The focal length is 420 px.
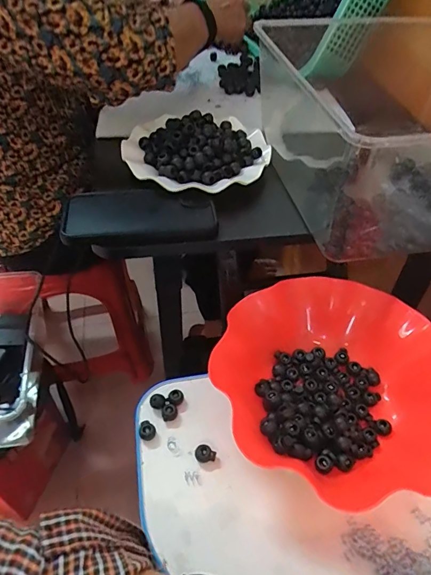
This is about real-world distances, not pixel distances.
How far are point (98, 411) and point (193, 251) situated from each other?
0.77 meters

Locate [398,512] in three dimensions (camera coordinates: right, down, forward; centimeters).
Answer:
(15.7, 19.3, 35.6)

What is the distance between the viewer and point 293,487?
1.188ft

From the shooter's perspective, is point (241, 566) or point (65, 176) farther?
point (65, 176)

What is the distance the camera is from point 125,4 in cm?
46.2

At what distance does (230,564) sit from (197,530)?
3.5 cm

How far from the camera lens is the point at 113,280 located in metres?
0.90

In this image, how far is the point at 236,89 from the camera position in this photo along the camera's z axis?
2.176 feet

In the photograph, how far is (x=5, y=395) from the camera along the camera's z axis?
0.74 metres

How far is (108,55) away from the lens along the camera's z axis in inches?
18.04

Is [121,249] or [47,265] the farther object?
[47,265]

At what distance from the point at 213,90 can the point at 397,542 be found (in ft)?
2.12

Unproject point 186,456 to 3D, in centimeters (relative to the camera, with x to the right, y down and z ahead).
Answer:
(-2.7, 15.6, 38.5)

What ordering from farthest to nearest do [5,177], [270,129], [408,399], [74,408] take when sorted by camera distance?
[74,408] → [5,177] → [270,129] → [408,399]

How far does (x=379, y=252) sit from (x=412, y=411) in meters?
0.16

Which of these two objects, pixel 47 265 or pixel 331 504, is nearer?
pixel 331 504

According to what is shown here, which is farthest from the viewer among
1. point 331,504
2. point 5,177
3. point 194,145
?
point 5,177

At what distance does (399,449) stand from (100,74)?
0.50 metres

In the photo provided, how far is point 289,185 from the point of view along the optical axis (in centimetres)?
50.3

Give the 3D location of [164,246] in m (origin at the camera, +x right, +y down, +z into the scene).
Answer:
(-0.055, -0.044, 0.446)

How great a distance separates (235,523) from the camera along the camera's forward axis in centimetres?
34.4

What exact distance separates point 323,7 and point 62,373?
958mm

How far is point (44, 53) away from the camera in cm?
46.1
